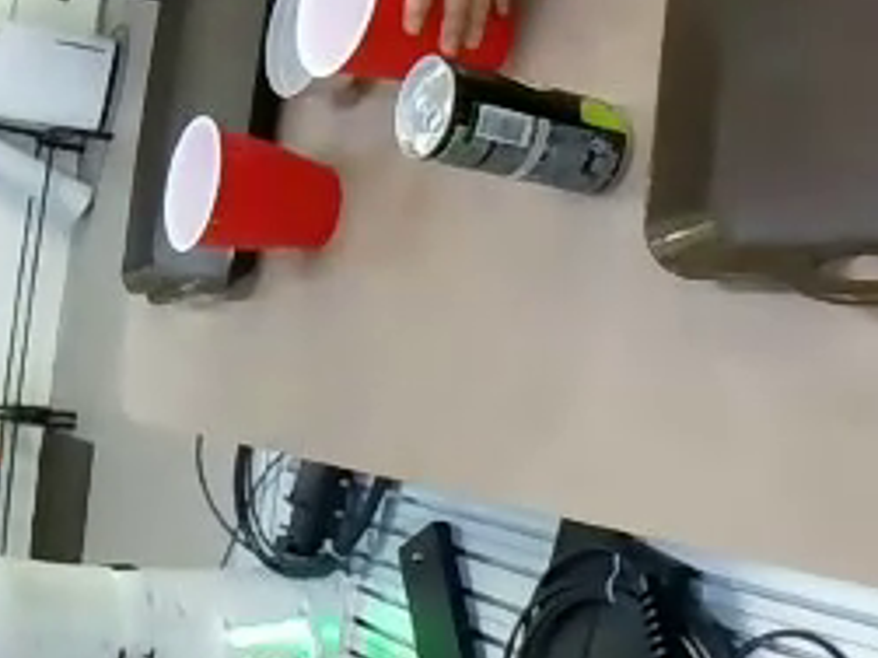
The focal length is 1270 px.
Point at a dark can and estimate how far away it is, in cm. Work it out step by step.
Position in the image: (477, 124)
Opposite edges: (499, 177), (524, 86)
Size in pixels = √((524 − 499)² + (177 − 86)²) = 94 px
Real size ≈ 4.8 cm
Depth = focal length × real size / size in pixels = 1270 × 4.8 / 94 = 64.9 cm
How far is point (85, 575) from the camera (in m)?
1.124
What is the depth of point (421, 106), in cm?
60.3
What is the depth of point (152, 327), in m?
1.250
